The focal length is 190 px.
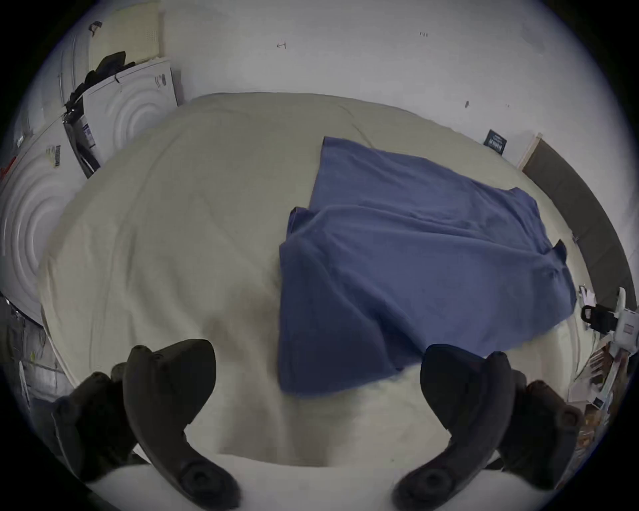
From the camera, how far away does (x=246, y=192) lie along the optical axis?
21.5cm

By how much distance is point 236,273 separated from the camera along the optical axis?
159 millimetres

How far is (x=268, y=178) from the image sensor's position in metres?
0.23

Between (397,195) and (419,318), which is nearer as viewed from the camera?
(419,318)

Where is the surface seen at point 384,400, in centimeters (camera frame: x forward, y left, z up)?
(11.5, -5.1, -11.3)

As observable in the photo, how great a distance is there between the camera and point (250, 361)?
0.12m

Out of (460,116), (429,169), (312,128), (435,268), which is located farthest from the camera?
(460,116)

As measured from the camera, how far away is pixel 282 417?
0.10 metres

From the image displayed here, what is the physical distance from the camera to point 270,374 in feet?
0.39

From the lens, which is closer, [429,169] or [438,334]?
[438,334]

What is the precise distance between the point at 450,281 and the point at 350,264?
0.12m

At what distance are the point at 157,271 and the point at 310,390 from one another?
184 millimetres

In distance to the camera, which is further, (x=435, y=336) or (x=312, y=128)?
(x=312, y=128)

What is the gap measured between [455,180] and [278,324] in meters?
0.37

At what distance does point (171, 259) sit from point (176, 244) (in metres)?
0.02

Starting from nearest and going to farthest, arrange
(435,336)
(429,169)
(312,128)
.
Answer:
1. (435,336)
2. (429,169)
3. (312,128)

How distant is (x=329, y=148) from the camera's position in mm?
280

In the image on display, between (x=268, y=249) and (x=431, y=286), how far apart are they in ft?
0.54

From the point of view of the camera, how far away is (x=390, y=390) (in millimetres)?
119

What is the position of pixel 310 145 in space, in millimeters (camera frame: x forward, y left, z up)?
(292, 17, 191)

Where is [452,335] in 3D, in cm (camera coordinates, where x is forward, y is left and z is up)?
(14.1, -12.7, -7.5)

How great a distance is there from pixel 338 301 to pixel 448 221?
0.19m

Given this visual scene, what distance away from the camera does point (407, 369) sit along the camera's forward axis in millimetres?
129
